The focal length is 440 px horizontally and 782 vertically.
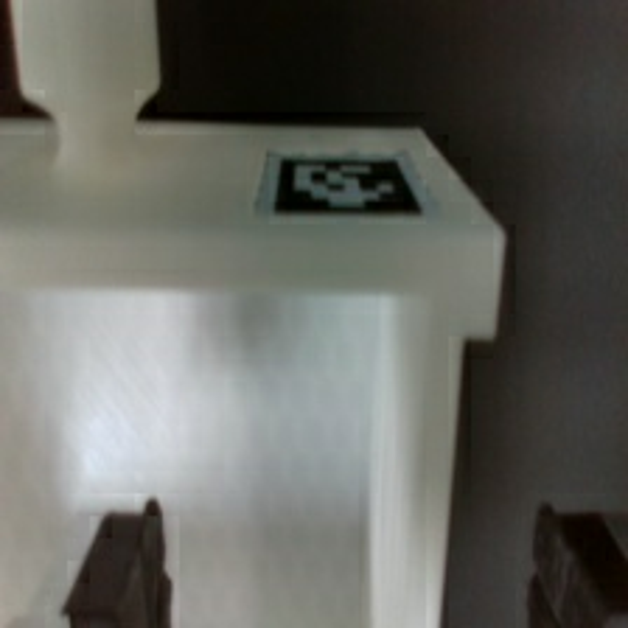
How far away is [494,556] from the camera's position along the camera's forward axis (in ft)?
0.383

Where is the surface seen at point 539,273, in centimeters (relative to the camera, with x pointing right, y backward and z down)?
(5.0, -10.1, -0.5)

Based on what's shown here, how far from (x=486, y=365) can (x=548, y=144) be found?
3.1 centimetres

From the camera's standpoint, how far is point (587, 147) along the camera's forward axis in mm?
95

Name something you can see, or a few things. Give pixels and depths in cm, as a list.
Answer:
- tray (225, 365): 10.2 cm

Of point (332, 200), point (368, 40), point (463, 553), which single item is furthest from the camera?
point (463, 553)

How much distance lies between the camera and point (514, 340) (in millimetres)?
104

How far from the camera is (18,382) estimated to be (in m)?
0.101

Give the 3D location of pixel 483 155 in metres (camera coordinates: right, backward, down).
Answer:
(0.035, -0.095, -0.018)

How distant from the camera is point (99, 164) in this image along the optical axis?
0.212 ft

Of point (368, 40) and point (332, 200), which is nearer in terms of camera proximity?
point (332, 200)

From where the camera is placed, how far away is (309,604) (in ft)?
0.382

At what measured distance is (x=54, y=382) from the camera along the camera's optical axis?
0.334ft

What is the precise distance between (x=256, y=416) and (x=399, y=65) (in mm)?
54

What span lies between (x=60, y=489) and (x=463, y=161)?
0.104m

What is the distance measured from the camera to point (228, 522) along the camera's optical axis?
0.111m

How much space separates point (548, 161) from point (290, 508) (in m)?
0.074

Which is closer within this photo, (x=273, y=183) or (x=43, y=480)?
(x=273, y=183)
